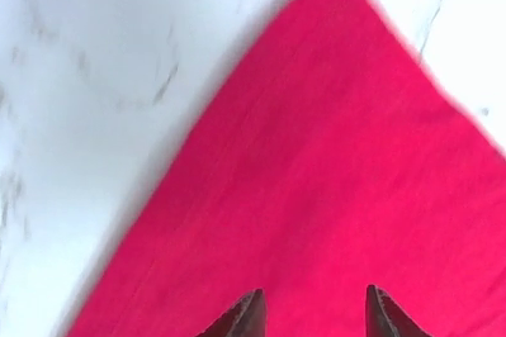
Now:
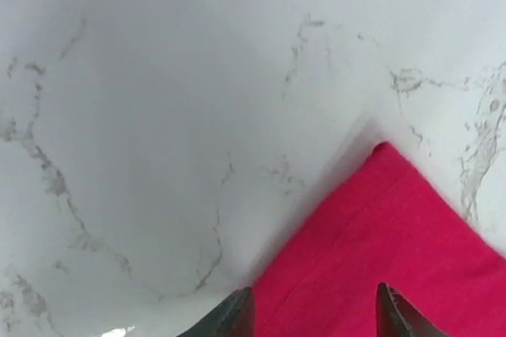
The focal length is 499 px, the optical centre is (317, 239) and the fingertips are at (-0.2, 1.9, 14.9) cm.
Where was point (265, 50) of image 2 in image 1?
out of view
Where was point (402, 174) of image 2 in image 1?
out of view
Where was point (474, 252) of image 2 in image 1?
[429, 95]
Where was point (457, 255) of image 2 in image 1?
[411, 96]
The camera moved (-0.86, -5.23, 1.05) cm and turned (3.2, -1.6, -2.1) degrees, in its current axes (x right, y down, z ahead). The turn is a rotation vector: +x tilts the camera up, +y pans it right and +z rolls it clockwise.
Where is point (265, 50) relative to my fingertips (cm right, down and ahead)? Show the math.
Same point in image 1: out of view, so can't triangulate
Depth by eye ~ 13.3 cm
Right of the camera = (x - centre x) * depth / focal length = (265 - 317) * 13.3 / 499 = -1.4 cm
Down from the camera = (y - centre y) * depth / focal length = (50 - 239) * 13.3 / 499 = -5.0 cm
Offset = (right, down, depth) - fingertips = (-1.4, -5.0, 13.3) - (-0.2, 1.9, 14.9) = (-1.2, -6.9, -1.6) cm
Between the fingers? no
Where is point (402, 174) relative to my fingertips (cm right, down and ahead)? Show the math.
Same point in image 1: out of view, so can't triangulate
Depth by eye ~ 16.2 cm
Right of the camera = (x - centre x) * depth / focal length = (402 - 317) * 16.2 / 499 = 2.8 cm
Down from the camera = (y - centre y) * depth / focal length = (174 - 239) * 16.2 / 499 = -2.1 cm
Offset = (right, down, depth) - fingertips = (2.8, -2.1, 16.2) - (-0.2, 1.9, 14.9) = (3.0, -4.0, 1.3) cm
Between the fingers? no
